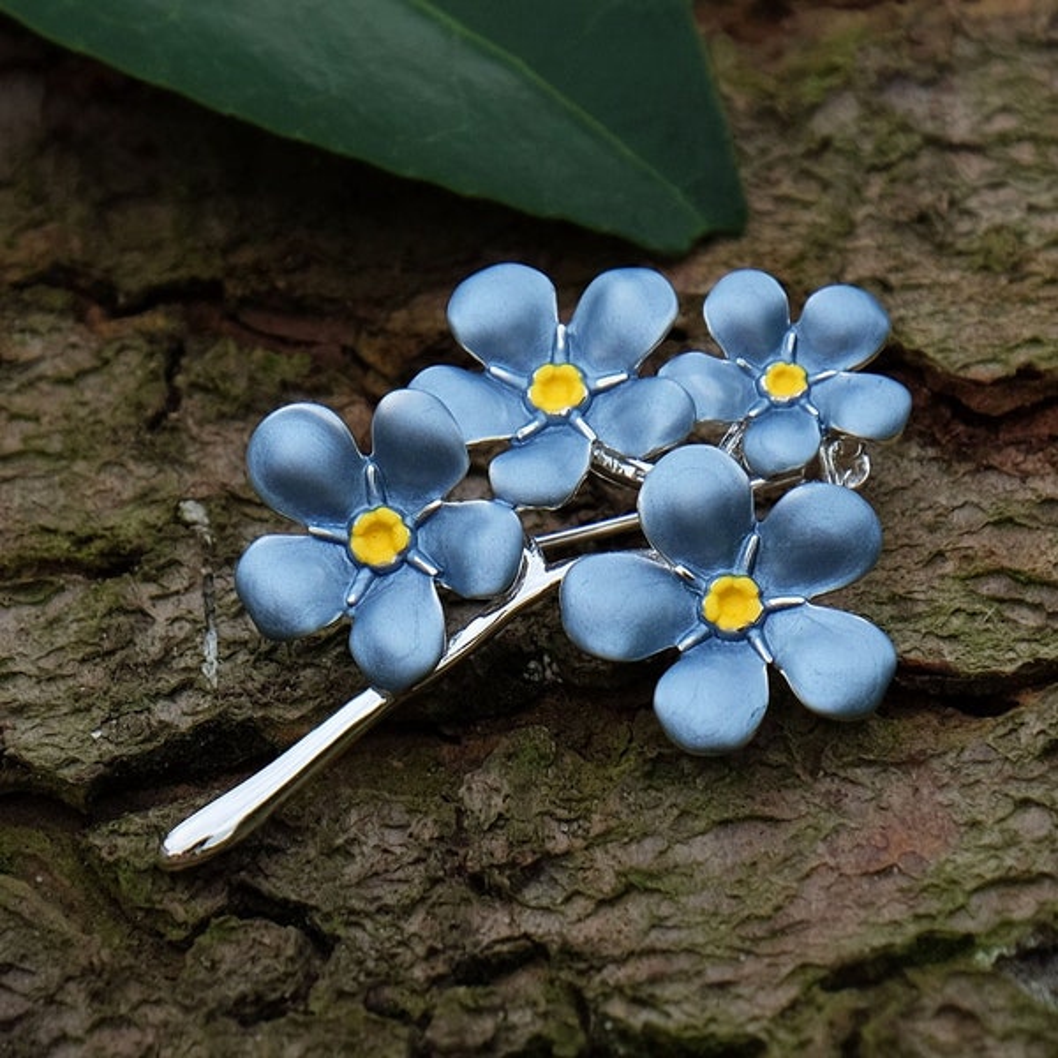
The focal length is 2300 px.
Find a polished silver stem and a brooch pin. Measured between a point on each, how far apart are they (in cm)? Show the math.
Polished silver stem: at (355, 720), depth ≈ 13.0 cm
Brooch pin: at (542, 466), depth ≈ 13.5 cm
Difference in the image plane ≈ 1.8 cm
Depth difference = 13.5 - 13.0 = 0.5 cm
Total distance = √(difference in the image plane² + depth difference²) = √(1.8² + 0.5²) = 1.9 cm
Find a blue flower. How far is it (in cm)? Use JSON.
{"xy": [736, 598], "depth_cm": 13.2}
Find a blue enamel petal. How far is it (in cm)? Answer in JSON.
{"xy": [626, 605], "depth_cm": 13.0}
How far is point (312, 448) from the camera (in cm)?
13.2
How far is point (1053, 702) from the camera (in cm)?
13.0
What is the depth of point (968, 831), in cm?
12.6
